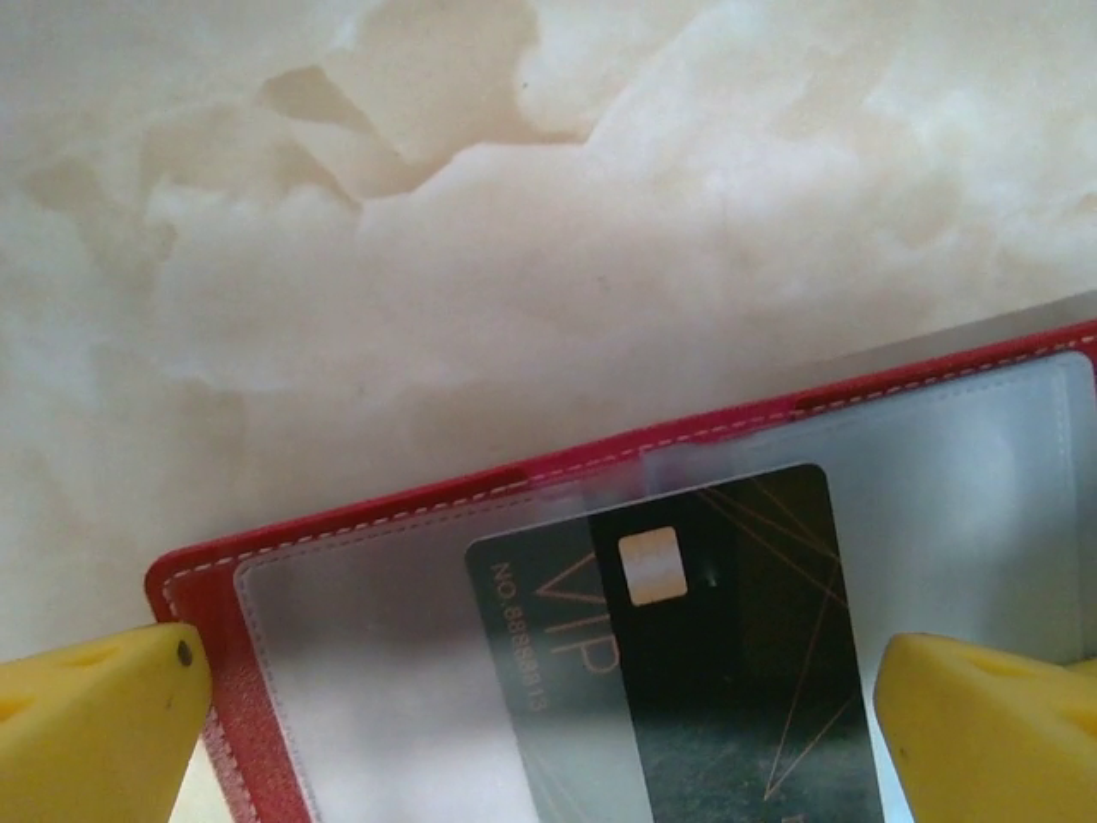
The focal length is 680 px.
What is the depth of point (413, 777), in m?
0.108
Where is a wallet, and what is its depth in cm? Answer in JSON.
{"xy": [635, 624], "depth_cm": 10.3}
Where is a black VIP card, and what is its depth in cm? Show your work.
Position in the image: (672, 638)
Opposite edges: (508, 701), (853, 641)
Size in pixels = sqrt((853 - 508)**2 + (701 - 641)**2) = 350 px
Actual size ~ 5.5 cm
Distance = focal length * actual size / size in pixels = 680 * 5.5 / 350 = 10.7 cm
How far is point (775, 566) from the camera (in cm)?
10.2
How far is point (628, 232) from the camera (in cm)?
10.2
